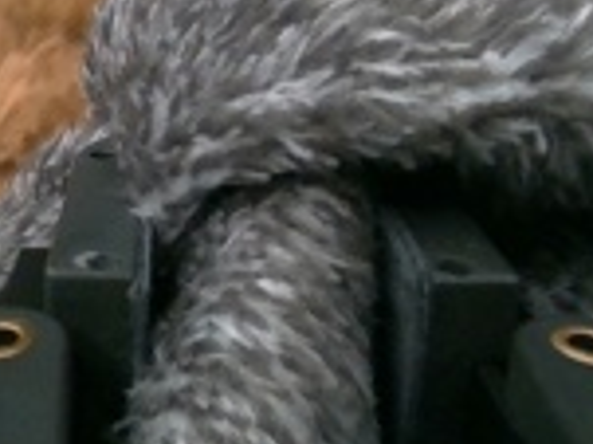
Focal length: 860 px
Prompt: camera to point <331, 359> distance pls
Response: 0.075 metres

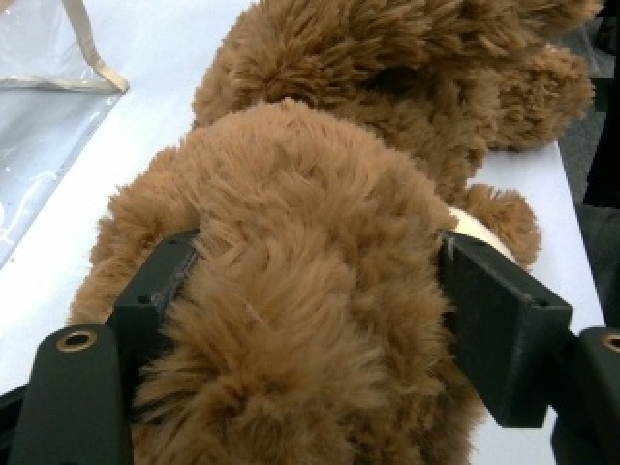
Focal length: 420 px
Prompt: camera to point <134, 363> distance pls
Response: 0.070 metres

